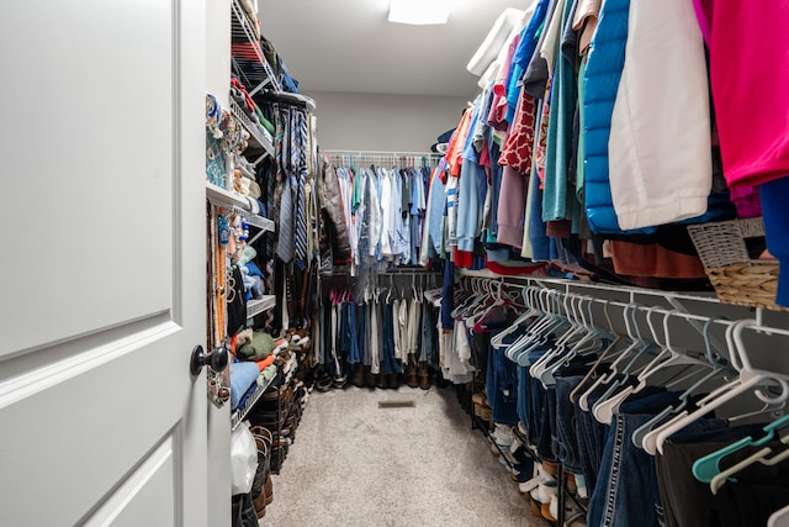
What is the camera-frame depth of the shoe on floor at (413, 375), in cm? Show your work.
Edge pixels: (411, 361), (412, 388)
Physical span across the line of sight ≈ 23.1 cm
Apparent span = √((412 − 411)² + (388 − 361)²) = 27 px
Focal length ≈ 360 px
Distance from the camera = focal length × physical span / apparent span = 360 × 23.1 / 27 = 308.0 cm
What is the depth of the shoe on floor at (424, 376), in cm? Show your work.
Edge pixels: (424, 363), (425, 390)
Physical span across the line of sight ≈ 23.6 cm
Apparent span = √((425 − 424)² + (390 − 363)²) = 27 px
Distance from the camera = focal length × physical span / apparent span = 360 × 23.6 / 27 = 314.7 cm
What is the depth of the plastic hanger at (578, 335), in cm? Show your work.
Edge pixels: (583, 296), (547, 386)
Physical span across the line of sight ≈ 35.4 cm
Apparent span = √((583 − 547)² + (386 − 296)²) = 97 px
Distance from the camera = focal length × physical span / apparent span = 360 × 35.4 / 97 = 131.4 cm
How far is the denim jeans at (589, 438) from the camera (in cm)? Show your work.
Edge pixels: (578, 392), (590, 496)
Physical span across the line of sight ≈ 30.7 cm
Apparent span = √((590 − 578)² + (496 − 392)²) = 105 px
Distance from the camera = focal length × physical span / apparent span = 360 × 30.7 / 105 = 105.3 cm
